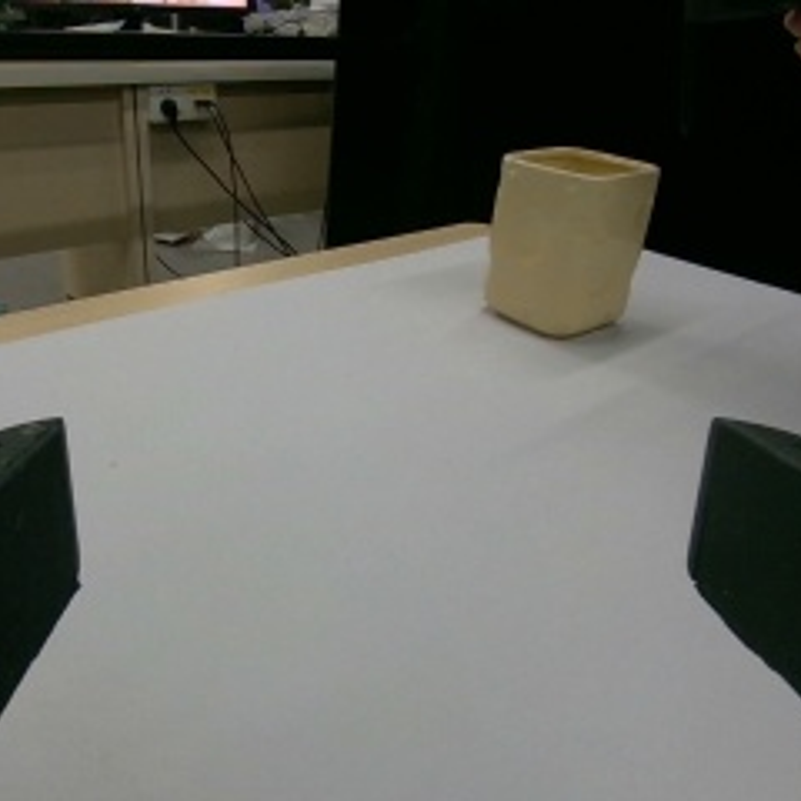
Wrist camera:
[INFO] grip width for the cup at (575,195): 10 cm
